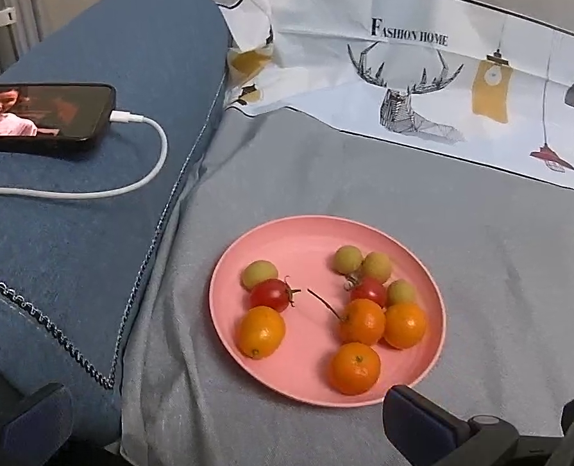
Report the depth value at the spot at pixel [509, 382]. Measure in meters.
Approx. 0.372 m
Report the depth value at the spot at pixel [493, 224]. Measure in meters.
Approx. 0.525 m
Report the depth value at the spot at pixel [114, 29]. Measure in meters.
Approx. 0.451 m
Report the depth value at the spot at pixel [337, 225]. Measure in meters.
Approx. 0.458 m
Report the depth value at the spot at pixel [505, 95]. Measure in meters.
Approx. 0.699 m
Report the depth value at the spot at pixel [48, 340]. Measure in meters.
Approx. 0.229 m
